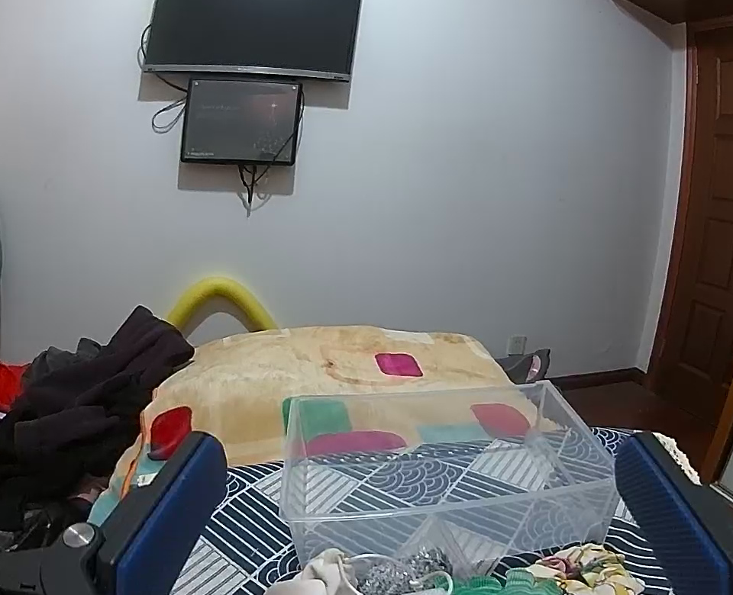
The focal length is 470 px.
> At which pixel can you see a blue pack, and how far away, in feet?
no blue pack visible
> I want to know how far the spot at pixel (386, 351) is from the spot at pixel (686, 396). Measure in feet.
5.9
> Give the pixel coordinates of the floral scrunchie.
(586, 574)
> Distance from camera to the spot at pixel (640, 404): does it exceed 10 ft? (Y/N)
N
